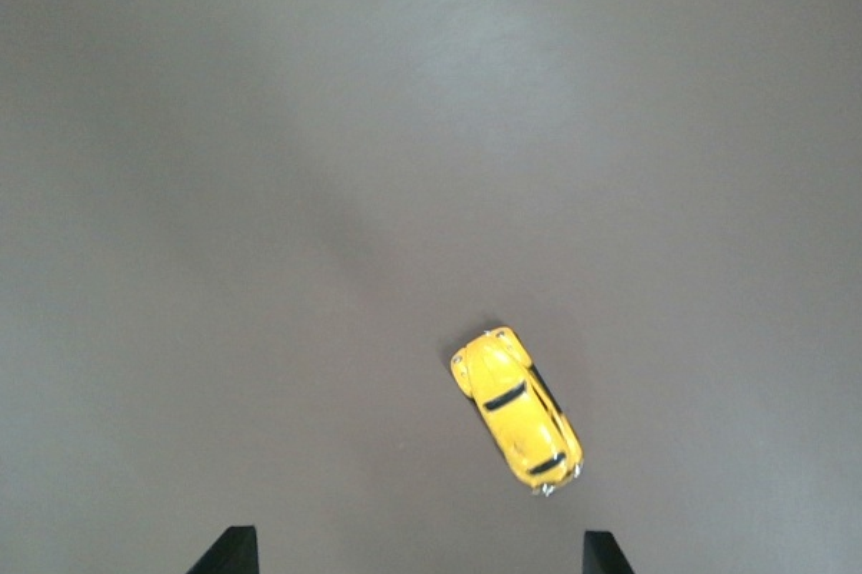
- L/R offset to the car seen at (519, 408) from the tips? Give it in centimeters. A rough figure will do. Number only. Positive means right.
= 5
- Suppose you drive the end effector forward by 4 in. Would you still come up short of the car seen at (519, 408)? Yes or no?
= Yes.
